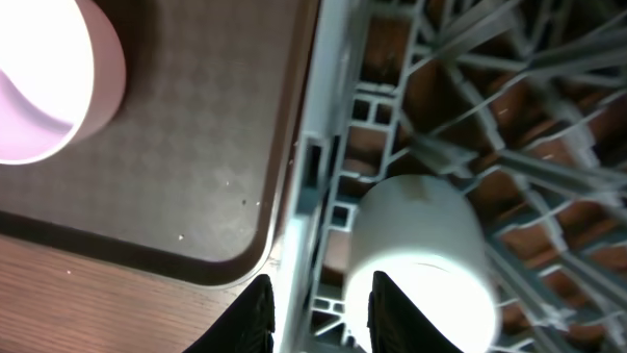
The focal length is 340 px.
Check whether the distance from the camera to pixel (542, 346) is below 10 centimetres. Yes or no?
Answer: no
Check whether the distance from the camera to pixel (617, 166) is below 40 centimetres. Yes or no?
Answer: yes
Check whether the distance from the camera to pixel (391, 139) is below 10 centimetres. Yes or no?
Answer: no
Check whether the distance from the camera to pixel (130, 203) is below 18 centimetres. Yes or no?
Answer: no
Check whether the distance from the camera to pixel (612, 155) is below 30 centimetres. Yes or no?
Answer: yes
Check whether the distance from the camera to pixel (513, 50) is below 30 centimetres. Yes or no?
Answer: yes
